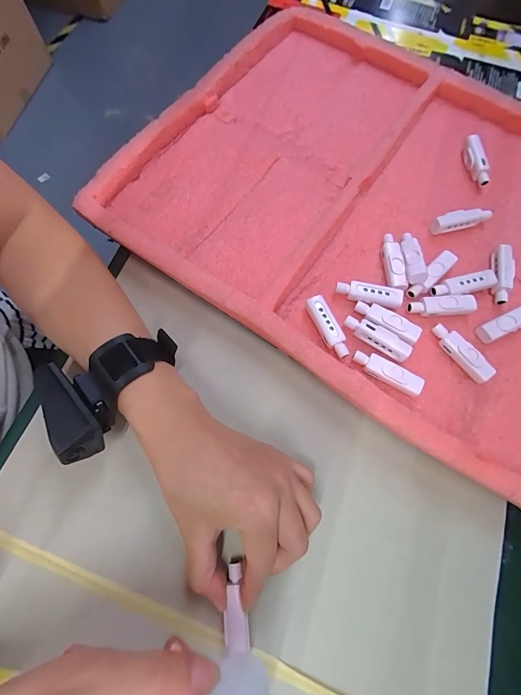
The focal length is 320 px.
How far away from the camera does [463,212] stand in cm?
30.3

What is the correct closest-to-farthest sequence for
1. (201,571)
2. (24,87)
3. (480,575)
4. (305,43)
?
(201,571) → (480,575) → (305,43) → (24,87)

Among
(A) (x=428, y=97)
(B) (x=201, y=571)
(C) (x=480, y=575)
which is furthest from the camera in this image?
(A) (x=428, y=97)

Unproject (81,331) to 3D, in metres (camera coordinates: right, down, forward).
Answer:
(-0.137, -0.012, 0.248)

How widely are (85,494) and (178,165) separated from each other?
313 mm

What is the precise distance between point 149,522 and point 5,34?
180.1 centimetres

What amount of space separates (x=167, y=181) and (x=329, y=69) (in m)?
0.250

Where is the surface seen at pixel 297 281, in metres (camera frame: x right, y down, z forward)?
(0.033, -0.059, 0.287)

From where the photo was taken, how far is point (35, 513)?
24.0 centimetres

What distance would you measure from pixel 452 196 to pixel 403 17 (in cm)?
33.7

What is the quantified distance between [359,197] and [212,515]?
0.308m

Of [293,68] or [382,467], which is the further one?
[293,68]

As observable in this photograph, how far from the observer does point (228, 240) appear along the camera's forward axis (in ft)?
0.994

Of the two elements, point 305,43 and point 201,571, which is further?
point 305,43

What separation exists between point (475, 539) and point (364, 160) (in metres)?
0.350

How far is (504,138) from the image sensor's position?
353mm

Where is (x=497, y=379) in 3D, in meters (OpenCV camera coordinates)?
(0.196, 0.027, 0.267)

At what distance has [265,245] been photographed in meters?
0.303

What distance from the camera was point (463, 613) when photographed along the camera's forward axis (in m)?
0.226

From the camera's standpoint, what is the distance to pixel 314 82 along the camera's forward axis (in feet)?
1.237

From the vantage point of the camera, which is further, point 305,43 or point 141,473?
point 305,43

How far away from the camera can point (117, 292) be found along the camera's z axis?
261 millimetres

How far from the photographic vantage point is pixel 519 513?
0.791 ft
